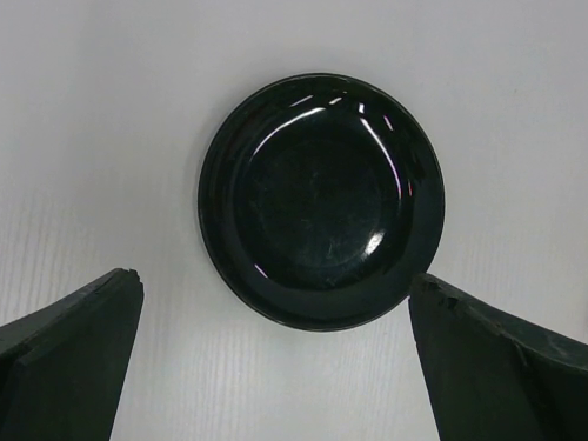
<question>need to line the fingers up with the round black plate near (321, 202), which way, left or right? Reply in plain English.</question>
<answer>The round black plate near (321, 202)? right.</answer>
